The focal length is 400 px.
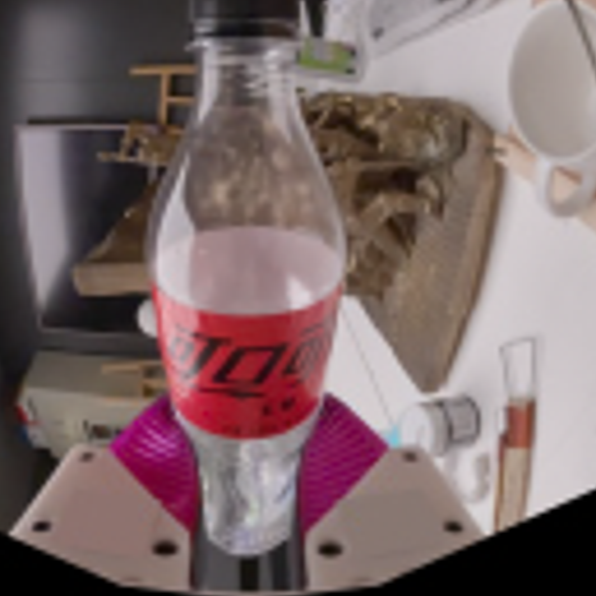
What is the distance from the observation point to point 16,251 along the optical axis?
222.4 cm

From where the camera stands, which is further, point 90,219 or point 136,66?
point 90,219

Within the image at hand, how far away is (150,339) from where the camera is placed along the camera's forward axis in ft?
9.34

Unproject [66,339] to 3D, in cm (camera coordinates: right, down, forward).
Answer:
(-172.0, 37.3, 269.4)

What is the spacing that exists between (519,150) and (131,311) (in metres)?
2.66

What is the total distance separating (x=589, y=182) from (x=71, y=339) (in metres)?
3.16

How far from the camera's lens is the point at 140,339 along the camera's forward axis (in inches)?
111.37

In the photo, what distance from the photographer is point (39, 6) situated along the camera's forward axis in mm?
1434

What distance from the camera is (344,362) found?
67.7cm

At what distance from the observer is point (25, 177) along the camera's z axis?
1915mm

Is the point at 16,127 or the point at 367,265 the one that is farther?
the point at 16,127

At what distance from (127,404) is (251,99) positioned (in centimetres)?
287.0

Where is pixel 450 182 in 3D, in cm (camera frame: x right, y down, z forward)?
(13.9, -9.8, 33.3)

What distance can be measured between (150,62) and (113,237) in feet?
6.12

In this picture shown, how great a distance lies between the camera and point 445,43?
1.173 feet

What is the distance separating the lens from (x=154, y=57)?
179.7 centimetres

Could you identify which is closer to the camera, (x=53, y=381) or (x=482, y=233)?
(x=482, y=233)

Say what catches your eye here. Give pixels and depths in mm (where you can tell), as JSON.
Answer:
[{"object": "white cup", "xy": [575, 90], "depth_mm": 179}, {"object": "wooden frame structure", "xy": [404, 182], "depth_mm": 375}, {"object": "clear plastic bottle", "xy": [242, 237]}]
